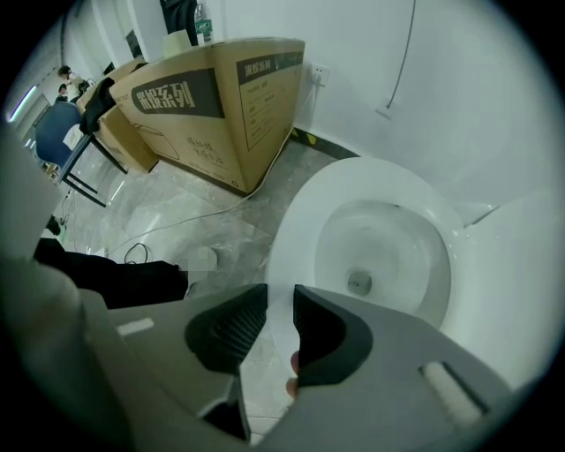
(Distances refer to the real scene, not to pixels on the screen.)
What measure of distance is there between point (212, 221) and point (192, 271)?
0.236m

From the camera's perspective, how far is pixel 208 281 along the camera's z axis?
0.478 m

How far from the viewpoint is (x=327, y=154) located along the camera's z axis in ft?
2.370

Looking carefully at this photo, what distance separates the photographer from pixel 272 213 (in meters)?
0.589

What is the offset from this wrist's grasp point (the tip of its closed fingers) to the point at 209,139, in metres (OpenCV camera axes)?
(-0.200, -0.292, 0.206)

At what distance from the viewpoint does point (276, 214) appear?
0.587 metres

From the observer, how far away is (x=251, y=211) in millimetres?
584

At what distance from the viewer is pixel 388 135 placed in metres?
0.470

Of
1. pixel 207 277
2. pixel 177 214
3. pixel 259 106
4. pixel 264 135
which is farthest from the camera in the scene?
pixel 177 214

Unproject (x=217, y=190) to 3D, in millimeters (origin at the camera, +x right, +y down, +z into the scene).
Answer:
(-320, -164, 607)

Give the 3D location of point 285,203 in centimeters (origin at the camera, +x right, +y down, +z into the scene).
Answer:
(1.2, -9.3, 60.8)

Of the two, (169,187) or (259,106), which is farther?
(169,187)

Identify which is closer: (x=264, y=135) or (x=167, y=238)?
(x=264, y=135)

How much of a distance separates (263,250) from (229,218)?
20.7 centimetres

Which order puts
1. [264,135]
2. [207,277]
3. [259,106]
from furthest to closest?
[207,277], [264,135], [259,106]

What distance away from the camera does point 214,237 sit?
0.536m

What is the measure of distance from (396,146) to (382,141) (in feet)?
0.248

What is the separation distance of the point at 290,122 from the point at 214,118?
1.504 ft

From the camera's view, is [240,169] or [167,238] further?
[167,238]

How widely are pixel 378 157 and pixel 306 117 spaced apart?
0.444 m

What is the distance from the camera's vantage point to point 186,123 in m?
0.270

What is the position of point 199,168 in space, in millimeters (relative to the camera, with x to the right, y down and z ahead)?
(-377, -253, 525)

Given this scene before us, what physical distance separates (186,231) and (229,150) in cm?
42.8

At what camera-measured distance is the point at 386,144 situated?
0.514 metres

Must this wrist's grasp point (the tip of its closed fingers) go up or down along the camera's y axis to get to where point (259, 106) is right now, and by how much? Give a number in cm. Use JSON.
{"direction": "up", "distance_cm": 36.6}

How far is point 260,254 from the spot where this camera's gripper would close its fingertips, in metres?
0.436

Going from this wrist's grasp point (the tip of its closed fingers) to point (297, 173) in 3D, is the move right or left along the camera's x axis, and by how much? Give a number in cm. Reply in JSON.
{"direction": "right", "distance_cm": 8.1}
